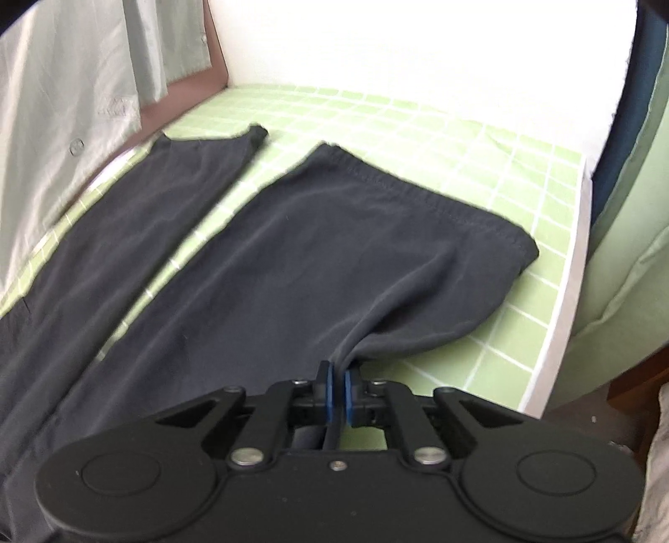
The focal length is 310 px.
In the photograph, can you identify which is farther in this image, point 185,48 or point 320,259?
point 185,48

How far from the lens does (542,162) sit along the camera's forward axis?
0.287 meters

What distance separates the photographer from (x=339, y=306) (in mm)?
212

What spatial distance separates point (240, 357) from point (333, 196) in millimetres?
165

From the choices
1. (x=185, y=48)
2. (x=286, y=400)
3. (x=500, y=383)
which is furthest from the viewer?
(x=185, y=48)

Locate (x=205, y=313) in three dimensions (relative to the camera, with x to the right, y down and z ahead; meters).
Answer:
(-0.101, 0.017, 0.217)

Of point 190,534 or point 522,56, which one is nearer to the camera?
point 190,534

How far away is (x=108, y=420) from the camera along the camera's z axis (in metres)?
0.156

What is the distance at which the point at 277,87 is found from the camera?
51.8 cm

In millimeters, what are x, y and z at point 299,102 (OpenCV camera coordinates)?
(-71, -314, 450)

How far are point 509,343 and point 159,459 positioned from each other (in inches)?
7.79

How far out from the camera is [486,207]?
0.844ft

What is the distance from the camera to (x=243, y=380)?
188 millimetres

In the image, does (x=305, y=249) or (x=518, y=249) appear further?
(x=305, y=249)

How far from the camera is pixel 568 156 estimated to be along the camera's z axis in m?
0.292

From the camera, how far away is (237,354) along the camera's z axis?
0.652 ft

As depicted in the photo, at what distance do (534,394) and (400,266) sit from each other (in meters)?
0.130

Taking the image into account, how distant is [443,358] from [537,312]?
83mm

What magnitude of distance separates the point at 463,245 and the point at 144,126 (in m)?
0.630

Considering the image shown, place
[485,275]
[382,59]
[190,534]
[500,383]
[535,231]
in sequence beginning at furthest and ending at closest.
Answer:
[382,59] > [535,231] > [485,275] > [500,383] > [190,534]

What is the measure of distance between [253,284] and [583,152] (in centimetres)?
43.9

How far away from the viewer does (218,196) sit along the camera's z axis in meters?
0.306

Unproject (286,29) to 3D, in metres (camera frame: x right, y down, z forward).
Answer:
(-0.098, -0.465, 0.405)
